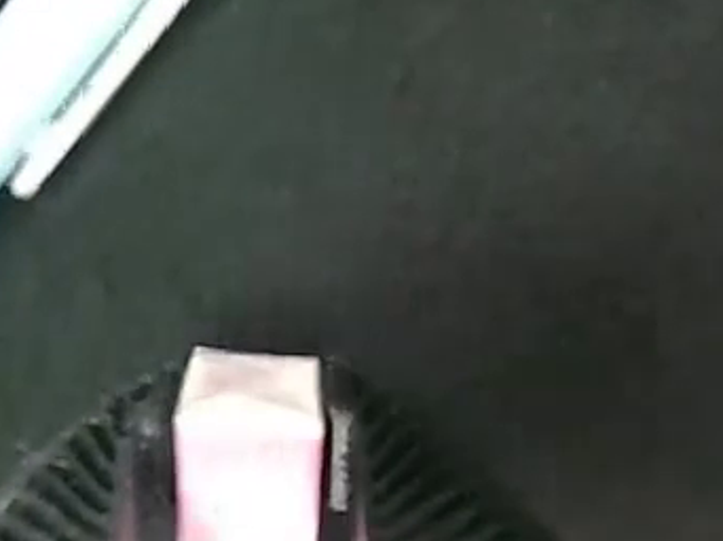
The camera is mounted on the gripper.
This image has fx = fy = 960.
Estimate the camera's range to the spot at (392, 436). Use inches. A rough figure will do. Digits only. 5
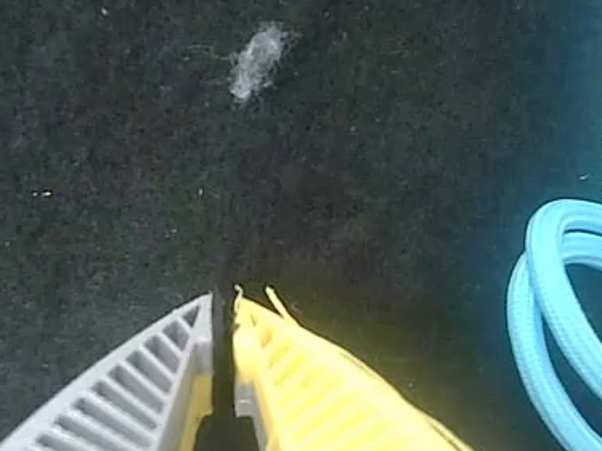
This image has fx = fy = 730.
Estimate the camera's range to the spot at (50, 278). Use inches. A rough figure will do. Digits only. 6
